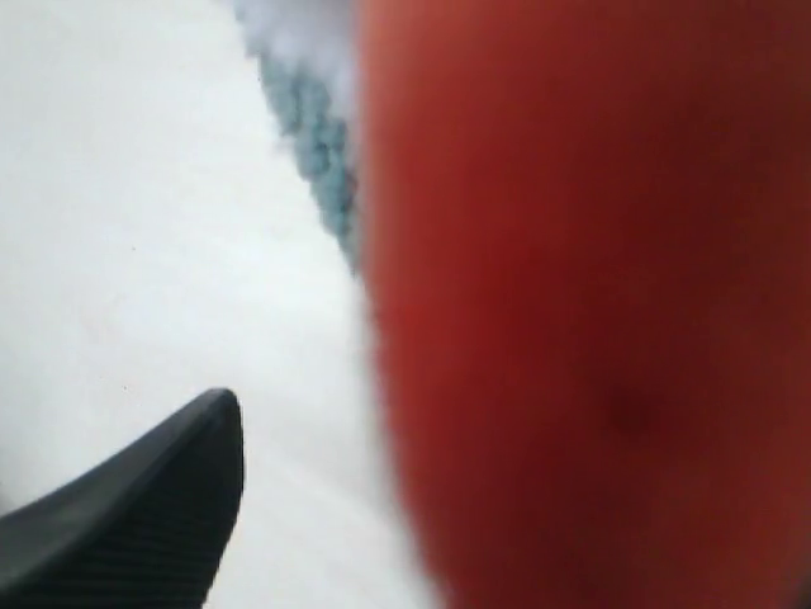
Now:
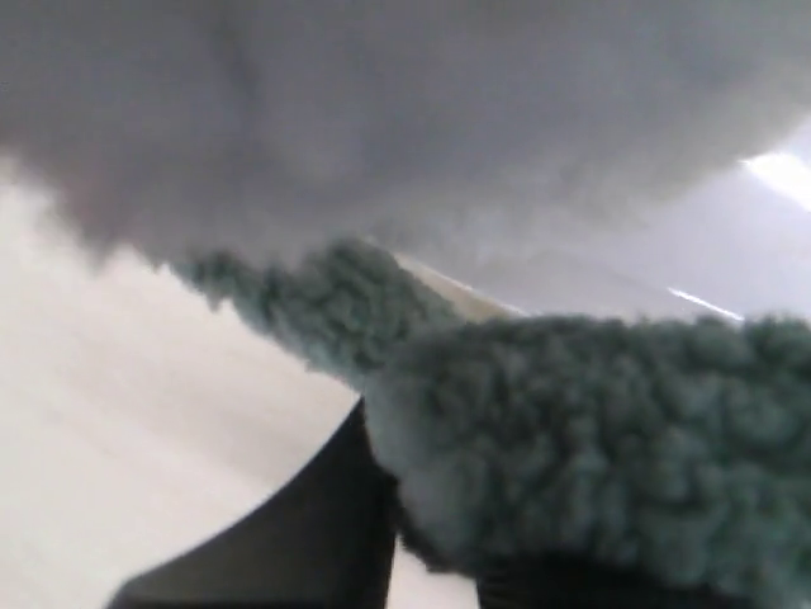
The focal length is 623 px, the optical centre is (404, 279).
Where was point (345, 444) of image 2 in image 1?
on the gripper
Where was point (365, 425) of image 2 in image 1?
on the gripper
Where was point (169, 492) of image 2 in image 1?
out of view
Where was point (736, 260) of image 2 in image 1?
out of view
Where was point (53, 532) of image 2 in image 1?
out of view
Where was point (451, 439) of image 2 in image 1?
moved
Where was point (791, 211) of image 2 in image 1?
out of view
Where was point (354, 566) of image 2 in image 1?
on the gripper
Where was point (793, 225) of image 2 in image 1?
out of view
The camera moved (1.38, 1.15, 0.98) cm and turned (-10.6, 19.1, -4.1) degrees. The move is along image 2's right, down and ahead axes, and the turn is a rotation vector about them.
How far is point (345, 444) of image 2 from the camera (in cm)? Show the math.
Match in image 1: it moves with the camera, so can't triangulate
Estimated depth ≈ 9.1 cm
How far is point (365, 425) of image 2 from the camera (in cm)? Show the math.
Match in image 1: it moves with the camera, so can't triangulate
Estimated depth ≈ 9.5 cm
